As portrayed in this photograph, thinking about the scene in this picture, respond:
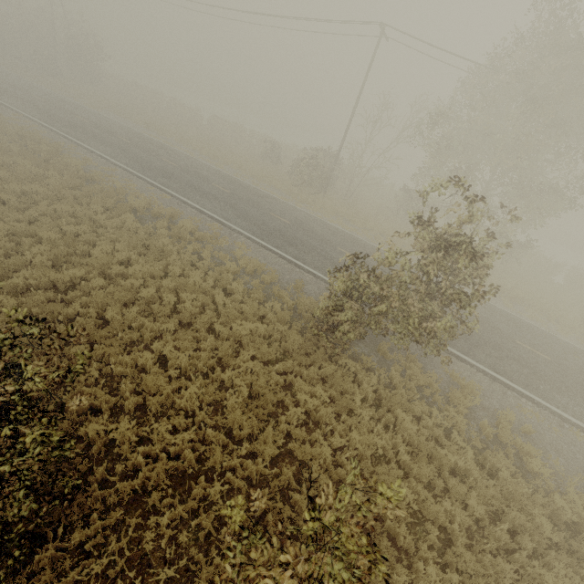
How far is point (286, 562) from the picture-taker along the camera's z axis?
204 cm

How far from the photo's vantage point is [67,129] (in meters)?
21.2

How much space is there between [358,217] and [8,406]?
2290cm

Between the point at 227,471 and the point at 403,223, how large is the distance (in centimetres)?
2613

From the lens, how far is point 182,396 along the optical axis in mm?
7418

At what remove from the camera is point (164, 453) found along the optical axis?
6059mm

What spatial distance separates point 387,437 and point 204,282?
8.00 meters

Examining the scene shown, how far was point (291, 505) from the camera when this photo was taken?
248 inches

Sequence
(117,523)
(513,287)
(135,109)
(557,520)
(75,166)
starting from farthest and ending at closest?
(135,109)
(513,287)
(75,166)
(557,520)
(117,523)

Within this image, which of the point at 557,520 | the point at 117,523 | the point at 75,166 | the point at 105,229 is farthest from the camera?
the point at 75,166

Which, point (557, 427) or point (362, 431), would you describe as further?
point (557, 427)

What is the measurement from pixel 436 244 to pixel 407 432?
5393 mm

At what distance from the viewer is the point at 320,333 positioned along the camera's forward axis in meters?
9.69

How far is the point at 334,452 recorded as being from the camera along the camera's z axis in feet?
24.7

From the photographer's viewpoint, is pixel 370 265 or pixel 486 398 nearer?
pixel 486 398

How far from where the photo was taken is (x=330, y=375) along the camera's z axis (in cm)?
904

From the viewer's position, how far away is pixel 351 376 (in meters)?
9.38

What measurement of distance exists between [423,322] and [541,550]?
584 cm

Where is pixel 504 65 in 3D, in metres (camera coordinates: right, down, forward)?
(12.77, -13.65, 17.58)

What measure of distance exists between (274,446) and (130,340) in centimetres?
513

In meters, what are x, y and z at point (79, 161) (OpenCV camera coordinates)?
(-11.56, -7.08, 15.91)

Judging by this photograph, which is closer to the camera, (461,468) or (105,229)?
(461,468)

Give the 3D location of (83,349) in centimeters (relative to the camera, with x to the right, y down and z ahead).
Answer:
(-540, 148, 757)
